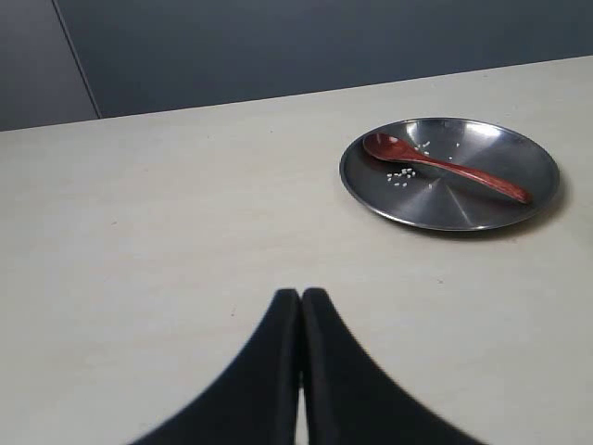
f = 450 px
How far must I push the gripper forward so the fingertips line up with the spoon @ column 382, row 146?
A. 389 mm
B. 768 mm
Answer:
A
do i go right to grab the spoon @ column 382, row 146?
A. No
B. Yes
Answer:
B
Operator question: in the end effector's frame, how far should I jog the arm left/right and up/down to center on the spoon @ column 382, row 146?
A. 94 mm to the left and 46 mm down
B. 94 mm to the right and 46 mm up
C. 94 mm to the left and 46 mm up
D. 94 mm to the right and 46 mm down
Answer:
D
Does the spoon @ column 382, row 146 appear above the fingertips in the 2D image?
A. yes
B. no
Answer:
A
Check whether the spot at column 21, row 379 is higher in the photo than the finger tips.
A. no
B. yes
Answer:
A
